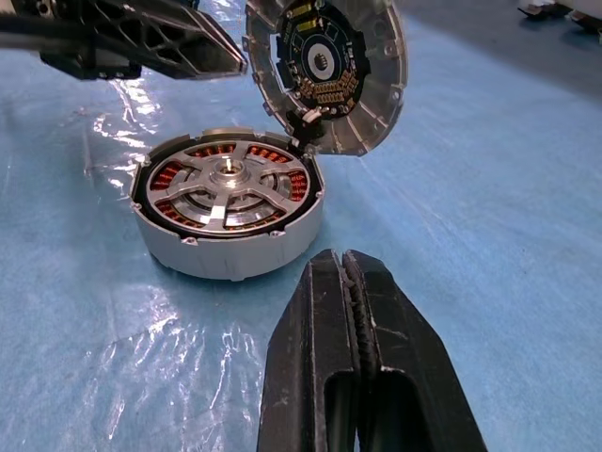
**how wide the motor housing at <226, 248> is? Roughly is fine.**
8 cm

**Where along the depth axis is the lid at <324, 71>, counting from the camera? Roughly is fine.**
17 cm

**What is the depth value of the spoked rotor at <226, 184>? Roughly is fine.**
17 cm

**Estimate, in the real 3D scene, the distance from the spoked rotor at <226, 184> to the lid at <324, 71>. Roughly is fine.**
7 cm

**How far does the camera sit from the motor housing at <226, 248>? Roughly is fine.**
15 cm

